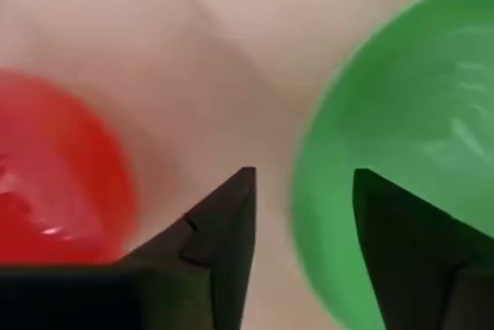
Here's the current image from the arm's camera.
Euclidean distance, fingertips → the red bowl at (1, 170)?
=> Roughly 12.2 cm.
